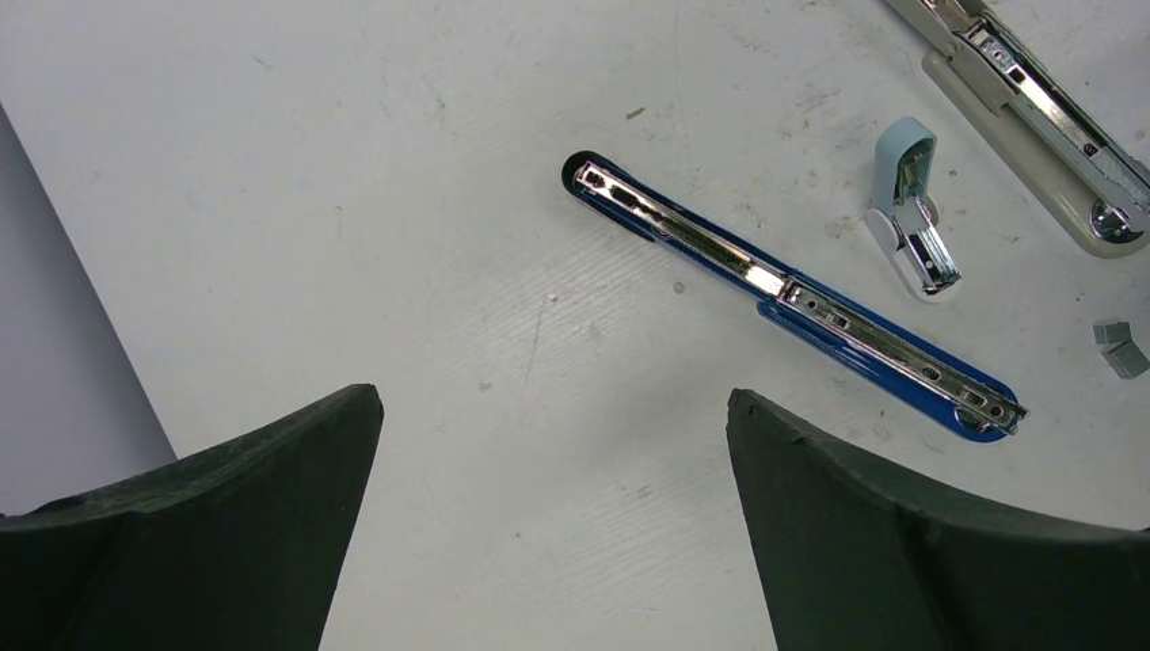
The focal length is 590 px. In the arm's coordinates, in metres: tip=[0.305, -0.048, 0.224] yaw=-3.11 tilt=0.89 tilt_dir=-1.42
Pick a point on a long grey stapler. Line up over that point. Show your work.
Long grey stapler: at (1088, 182)
Spot straight below the gripper: (617, 358)
Error right in the picture ≈ 0.247 m
Error up in the picture ≈ 0.095 m
Picture right, in the arm's axes = (cos(yaw), sin(yaw)) = (cos(-3.11), sin(-3.11)) = (-1.000, -0.032)
Picture up, in the arm's axes = (-sin(yaw), cos(yaw)) = (0.032, -1.000)
Move = error right · picture right + error up · picture up = 0.247 · (-1.000, -0.032) + 0.095 · (0.032, -1.000) = (-0.244, -0.103) m
Goal = tip + move = (0.305, -0.048) + (-0.244, -0.103) = (0.061, -0.151) m
Length of the move = √((-0.244)² + (-0.103)²) = 0.265 m
Already lined up (within 0.02 m)? 0.265 ≥ 0.02, so no
